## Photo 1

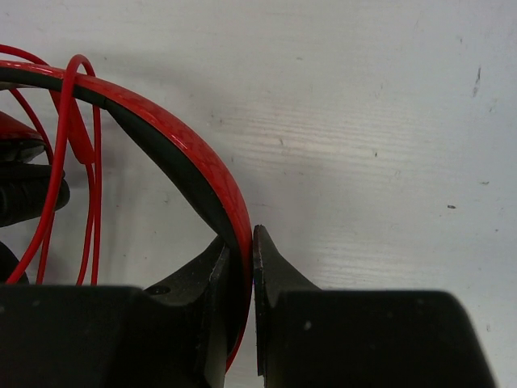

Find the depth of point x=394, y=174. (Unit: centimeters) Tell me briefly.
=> Looks like 17.8 cm.
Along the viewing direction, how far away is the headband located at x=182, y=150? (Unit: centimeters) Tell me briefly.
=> Maybe 10.7 cm.
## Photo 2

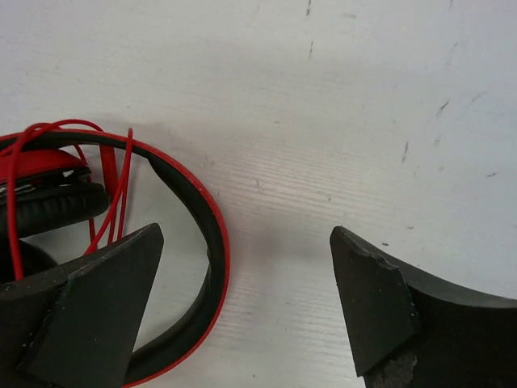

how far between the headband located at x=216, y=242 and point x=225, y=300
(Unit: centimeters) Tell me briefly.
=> 5.5 cm or so.
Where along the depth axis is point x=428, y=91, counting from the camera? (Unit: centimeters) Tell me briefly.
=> Depth: 23.2 cm.
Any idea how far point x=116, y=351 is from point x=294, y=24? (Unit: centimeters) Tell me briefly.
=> roughly 24.0 cm
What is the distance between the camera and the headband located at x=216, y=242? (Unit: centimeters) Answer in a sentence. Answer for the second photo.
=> Its depth is about 20.6 cm.
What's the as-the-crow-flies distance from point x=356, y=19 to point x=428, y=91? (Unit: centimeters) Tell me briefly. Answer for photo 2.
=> approx 7.7 cm
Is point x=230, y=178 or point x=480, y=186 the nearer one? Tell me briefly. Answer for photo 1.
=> Should be point x=230, y=178.
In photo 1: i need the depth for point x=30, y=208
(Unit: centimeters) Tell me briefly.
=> Approximately 12.6 cm.
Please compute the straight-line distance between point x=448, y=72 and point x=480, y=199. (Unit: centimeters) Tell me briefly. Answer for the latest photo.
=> Just about 9.6 cm.
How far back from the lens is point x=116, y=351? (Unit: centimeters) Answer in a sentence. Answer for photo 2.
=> The depth is 10.6 cm.
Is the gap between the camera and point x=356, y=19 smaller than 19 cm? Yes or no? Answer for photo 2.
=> No.
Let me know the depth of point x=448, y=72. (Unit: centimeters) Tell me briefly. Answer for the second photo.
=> Approximately 23.2 cm.
